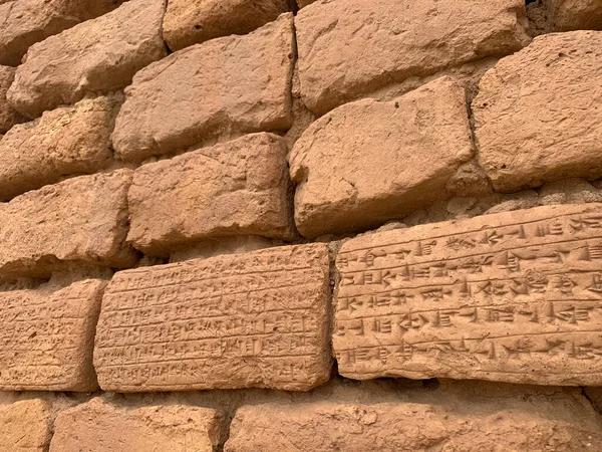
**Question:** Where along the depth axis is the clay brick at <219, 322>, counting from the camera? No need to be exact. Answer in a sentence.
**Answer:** The clay brick at <219, 322> sits 995 mm from the camera.

